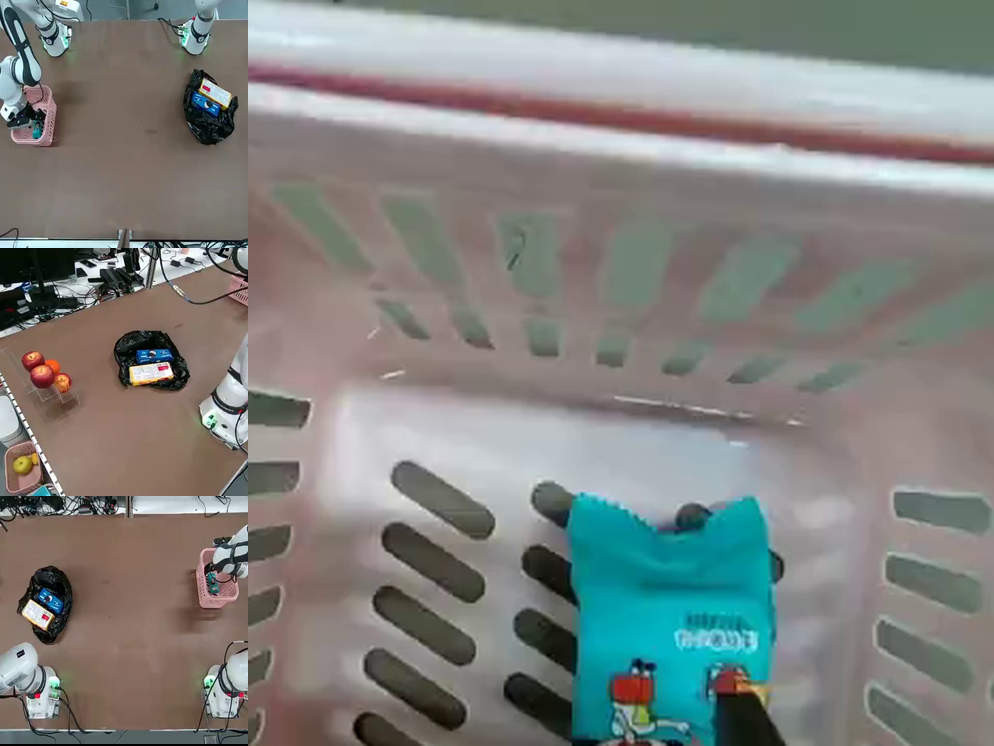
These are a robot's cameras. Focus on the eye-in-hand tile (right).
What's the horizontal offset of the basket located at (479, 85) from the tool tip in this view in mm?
right by 4 millimeters
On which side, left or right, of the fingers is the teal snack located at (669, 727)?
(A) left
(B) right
B
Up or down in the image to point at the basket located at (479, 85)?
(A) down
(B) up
B
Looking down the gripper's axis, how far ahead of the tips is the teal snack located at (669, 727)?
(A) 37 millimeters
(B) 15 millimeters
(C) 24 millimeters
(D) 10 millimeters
A
